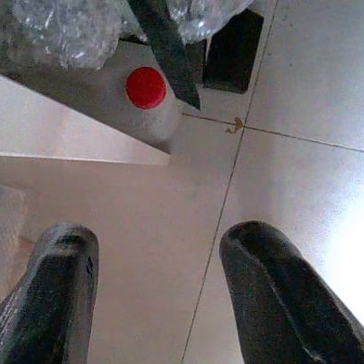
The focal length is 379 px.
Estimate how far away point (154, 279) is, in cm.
68.5
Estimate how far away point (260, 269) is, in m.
0.081
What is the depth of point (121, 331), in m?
0.710
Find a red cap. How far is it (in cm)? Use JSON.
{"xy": [147, 88], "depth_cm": 39.8}
